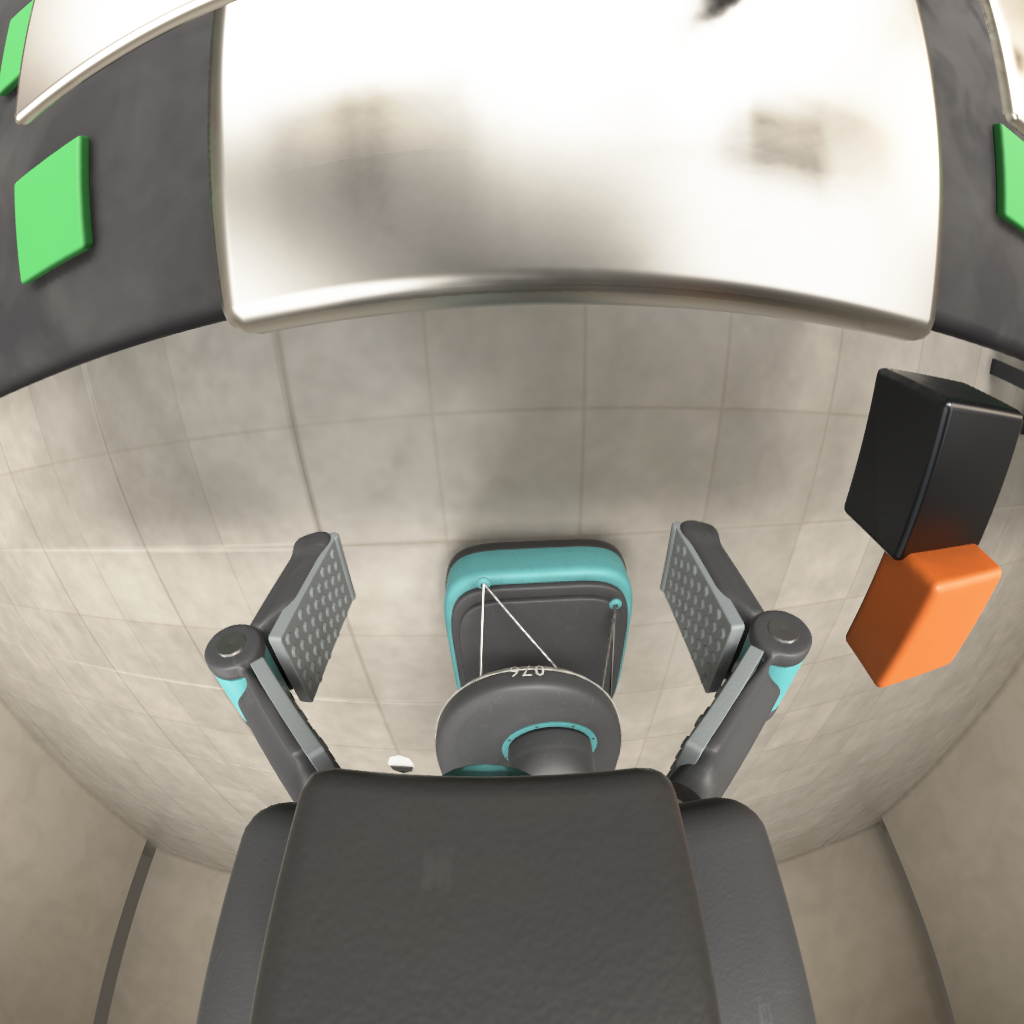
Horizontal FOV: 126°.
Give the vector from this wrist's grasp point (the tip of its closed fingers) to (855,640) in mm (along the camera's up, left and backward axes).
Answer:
(-16, -82, 50)

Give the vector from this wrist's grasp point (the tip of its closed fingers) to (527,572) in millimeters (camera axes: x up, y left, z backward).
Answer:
(-107, -33, -796)

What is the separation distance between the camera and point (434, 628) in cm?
118.6

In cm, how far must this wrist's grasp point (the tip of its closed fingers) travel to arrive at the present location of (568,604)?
80.8

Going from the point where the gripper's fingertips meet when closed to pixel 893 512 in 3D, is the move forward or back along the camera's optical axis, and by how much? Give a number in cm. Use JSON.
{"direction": "back", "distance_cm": 6.4}

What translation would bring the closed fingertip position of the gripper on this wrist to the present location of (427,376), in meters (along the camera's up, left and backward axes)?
(0.274, 0.160, -0.723)

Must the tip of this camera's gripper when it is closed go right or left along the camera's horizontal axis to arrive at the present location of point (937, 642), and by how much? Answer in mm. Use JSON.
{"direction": "right", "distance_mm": 95}

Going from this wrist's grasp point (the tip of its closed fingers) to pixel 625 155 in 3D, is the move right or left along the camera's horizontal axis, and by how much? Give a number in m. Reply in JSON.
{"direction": "right", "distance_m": 0.027}

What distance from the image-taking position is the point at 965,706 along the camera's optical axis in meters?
1.849

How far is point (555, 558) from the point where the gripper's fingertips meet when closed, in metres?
0.836

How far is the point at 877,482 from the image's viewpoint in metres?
0.076

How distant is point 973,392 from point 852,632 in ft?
0.203

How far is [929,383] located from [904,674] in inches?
2.46

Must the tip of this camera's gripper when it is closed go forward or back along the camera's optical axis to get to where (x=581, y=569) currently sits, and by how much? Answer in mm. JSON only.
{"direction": "forward", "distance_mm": 798}

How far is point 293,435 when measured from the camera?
90.7cm

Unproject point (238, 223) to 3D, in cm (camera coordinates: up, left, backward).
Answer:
(7.0, 6.7, -8.5)

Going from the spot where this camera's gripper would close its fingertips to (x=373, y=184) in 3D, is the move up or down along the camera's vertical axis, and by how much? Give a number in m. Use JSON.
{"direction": "up", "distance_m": 0.088}

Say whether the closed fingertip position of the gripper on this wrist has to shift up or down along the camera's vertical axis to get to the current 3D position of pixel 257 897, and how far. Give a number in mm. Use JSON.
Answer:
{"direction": "down", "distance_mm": 30}

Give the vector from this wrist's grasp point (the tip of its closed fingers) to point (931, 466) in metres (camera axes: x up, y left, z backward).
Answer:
(0.023, -0.079, 0.075)

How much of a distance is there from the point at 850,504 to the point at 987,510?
0.037 meters
